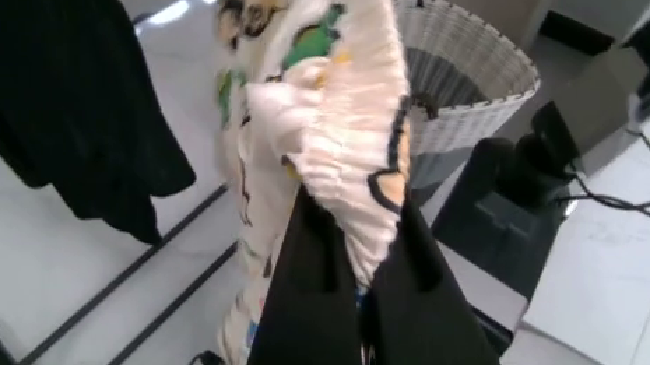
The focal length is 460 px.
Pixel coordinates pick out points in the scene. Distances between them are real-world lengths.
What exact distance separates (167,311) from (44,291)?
0.970 feet

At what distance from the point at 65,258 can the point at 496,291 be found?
3.195 feet

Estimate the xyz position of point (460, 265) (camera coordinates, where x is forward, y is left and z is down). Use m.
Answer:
(0.587, -0.170, 0.104)

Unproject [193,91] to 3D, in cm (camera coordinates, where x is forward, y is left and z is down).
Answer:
(138.8, 41.1, -28.2)

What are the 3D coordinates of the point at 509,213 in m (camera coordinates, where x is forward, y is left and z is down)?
(0.647, -0.256, 0.043)

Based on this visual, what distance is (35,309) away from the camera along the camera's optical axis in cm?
100.0

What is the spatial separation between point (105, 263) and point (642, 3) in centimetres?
172.8

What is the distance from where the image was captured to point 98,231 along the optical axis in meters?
1.116

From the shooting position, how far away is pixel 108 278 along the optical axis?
1.052 meters

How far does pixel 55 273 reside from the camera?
1.048m

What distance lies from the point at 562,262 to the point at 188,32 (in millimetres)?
1326

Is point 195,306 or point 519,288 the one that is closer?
point 519,288

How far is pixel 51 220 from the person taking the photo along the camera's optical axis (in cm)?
112.0

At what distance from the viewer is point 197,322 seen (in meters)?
1.008

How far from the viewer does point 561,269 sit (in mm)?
1123

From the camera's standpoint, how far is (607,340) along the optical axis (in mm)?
1037

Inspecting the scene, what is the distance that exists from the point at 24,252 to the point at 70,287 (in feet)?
0.523

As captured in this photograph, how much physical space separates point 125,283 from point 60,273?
0.521 feet

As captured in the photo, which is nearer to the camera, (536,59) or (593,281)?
(593,281)

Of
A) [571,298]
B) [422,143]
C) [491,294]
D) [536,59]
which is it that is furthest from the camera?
[536,59]

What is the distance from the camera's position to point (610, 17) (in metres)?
1.502

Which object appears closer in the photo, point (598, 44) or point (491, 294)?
point (491, 294)

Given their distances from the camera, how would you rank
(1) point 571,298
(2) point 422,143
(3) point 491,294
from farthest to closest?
1. (1) point 571,298
2. (2) point 422,143
3. (3) point 491,294
